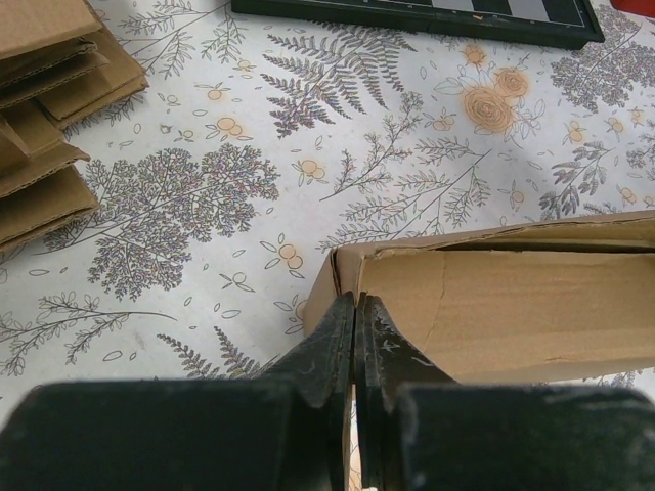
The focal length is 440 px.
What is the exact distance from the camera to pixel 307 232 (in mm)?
270

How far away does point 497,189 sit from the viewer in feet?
0.999

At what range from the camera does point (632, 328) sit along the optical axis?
6.77 inches

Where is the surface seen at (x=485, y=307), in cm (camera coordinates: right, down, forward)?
(6.1, 2.4, 16.5)

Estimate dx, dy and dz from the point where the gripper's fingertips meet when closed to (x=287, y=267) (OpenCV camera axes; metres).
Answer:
(-0.034, -0.008, 0.111)

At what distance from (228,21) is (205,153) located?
0.114 metres

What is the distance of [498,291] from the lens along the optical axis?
0.551ft

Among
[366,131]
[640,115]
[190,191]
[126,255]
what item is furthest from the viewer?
[640,115]

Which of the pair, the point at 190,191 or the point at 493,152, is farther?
the point at 493,152

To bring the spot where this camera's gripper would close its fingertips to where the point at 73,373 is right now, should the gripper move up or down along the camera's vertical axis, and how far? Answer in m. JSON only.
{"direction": "down", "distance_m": 0.042}

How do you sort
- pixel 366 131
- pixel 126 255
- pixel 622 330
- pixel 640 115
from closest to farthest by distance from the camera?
pixel 622 330 → pixel 126 255 → pixel 366 131 → pixel 640 115

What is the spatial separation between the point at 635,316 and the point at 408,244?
109 millimetres

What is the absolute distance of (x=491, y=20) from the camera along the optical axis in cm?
34.2

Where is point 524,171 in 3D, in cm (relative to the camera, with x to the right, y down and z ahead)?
(14.7, -5.5, 31.5)

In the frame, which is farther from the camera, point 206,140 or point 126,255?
point 206,140

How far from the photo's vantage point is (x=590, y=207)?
31.2 centimetres

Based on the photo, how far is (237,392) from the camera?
3.3 centimetres

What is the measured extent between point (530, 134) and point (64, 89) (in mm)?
311

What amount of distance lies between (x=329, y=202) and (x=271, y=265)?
56mm

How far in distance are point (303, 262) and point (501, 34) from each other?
0.260 m

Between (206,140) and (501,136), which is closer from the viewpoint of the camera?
(206,140)

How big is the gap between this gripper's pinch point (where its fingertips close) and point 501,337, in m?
0.059

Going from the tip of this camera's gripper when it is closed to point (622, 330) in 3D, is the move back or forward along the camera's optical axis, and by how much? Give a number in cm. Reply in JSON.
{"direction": "forward", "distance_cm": 2.2}

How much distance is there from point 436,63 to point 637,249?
22.2cm

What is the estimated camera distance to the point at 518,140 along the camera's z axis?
32.6 cm

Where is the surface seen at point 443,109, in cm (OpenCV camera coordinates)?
(8.8, -10.2, 32.5)

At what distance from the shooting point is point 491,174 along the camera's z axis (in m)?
0.309
